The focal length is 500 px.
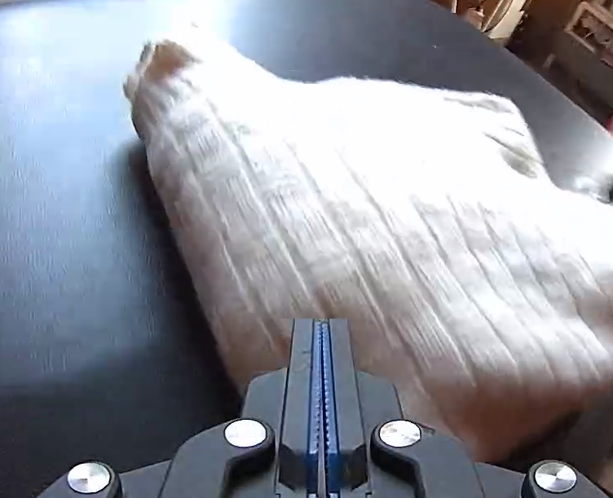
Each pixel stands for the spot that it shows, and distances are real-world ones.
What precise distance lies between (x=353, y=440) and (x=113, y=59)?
33.7cm

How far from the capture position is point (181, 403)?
20.0 cm

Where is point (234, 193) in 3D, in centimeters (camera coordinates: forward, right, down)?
(19.7, -2.9, -2.2)

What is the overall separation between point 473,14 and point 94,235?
1.805 metres

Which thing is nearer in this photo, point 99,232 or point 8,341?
point 8,341

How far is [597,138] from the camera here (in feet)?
1.863

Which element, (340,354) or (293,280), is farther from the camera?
(293,280)

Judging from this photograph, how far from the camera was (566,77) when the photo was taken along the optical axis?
7.596ft

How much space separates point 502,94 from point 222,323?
482 millimetres

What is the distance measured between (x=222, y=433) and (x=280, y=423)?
0.49 inches

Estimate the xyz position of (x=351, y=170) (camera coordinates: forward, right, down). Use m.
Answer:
(0.197, 0.018, -0.031)

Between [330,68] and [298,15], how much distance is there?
0.336ft

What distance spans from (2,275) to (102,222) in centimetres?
6.1

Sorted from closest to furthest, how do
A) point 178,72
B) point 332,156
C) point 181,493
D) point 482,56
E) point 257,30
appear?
point 181,493 → point 332,156 → point 178,72 → point 257,30 → point 482,56

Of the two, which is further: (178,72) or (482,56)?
(482,56)

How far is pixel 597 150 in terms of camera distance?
54.2cm

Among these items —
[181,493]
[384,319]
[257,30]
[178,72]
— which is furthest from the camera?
[257,30]

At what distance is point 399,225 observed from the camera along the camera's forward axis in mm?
182

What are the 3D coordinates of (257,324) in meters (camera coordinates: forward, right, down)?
(0.174, -0.017, 0.027)

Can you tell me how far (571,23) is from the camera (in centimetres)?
222.4

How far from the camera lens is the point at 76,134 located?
0.273 meters

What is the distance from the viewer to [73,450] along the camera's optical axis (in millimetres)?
170

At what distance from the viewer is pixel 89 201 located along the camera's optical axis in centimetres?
24.7
